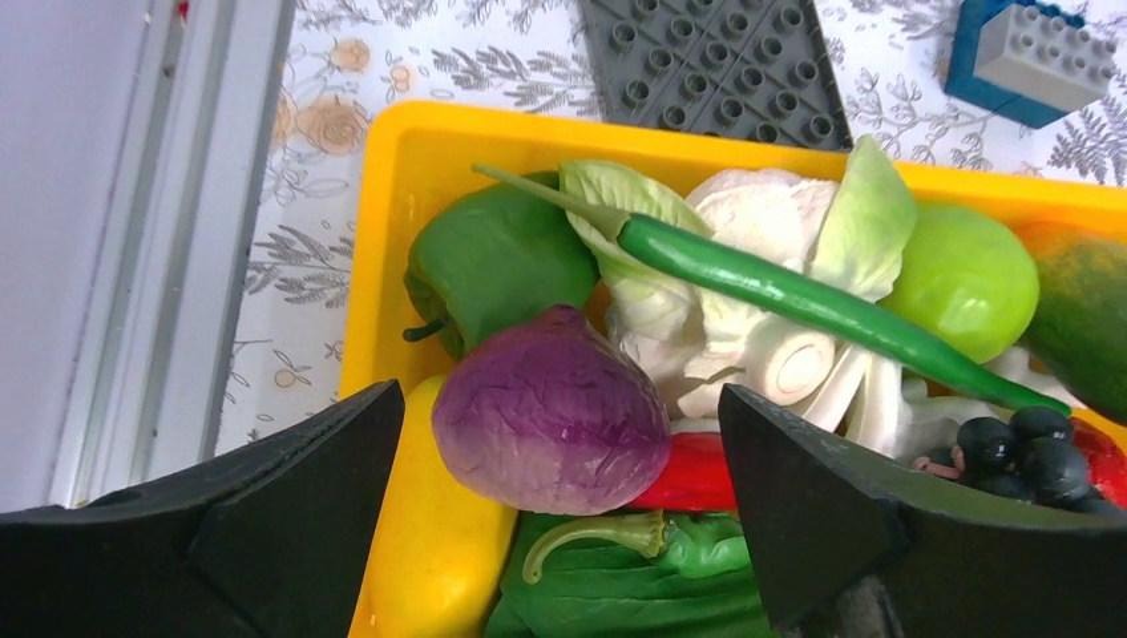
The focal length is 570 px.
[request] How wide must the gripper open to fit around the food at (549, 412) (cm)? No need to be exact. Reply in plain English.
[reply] The real-world width of the food at (549, 412) is close to 6 cm.
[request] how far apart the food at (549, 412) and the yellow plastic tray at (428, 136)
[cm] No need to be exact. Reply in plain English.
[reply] The 3D distance between the food at (549, 412) and the yellow plastic tray at (428, 136) comes to 13 cm.
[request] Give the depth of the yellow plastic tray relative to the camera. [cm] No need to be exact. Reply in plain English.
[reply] Looking through the camera, the yellow plastic tray is about 22 cm away.
